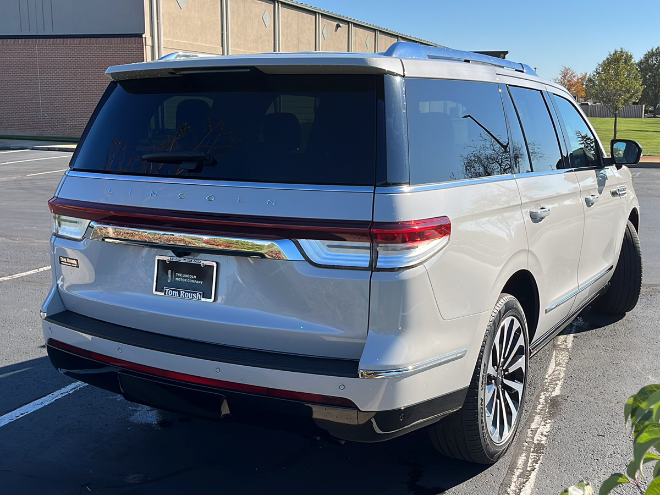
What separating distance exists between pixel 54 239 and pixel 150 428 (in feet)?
3.98

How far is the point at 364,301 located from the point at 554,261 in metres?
1.73

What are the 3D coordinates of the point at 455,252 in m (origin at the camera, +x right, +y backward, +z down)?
(0.52, -2.94, 0.02)

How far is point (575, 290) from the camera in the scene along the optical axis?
14.8ft

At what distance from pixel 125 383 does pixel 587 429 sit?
2487 millimetres

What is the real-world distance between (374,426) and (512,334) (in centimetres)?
108

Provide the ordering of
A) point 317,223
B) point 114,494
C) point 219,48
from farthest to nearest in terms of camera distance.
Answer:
point 219,48 → point 114,494 → point 317,223

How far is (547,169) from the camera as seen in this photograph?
4127 mm

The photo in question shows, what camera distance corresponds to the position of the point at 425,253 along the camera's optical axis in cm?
278

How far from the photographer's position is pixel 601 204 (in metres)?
4.93

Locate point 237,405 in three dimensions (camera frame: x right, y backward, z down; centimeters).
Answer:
(-37, -290, 64)

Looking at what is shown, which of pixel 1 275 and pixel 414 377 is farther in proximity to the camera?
pixel 1 275

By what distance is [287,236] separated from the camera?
2.78 m

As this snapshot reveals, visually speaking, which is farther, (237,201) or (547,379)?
(547,379)

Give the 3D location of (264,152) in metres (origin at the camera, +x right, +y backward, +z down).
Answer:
(-0.27, -2.96, -0.40)

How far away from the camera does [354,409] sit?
8.97ft

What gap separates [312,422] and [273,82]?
1.43 m

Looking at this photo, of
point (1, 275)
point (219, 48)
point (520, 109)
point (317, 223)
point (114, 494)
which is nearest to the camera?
point (317, 223)

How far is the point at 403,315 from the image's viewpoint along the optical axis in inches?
107

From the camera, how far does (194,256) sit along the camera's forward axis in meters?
2.96

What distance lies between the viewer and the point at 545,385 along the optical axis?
4.59m

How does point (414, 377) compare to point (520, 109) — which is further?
point (520, 109)

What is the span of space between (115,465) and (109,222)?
125cm
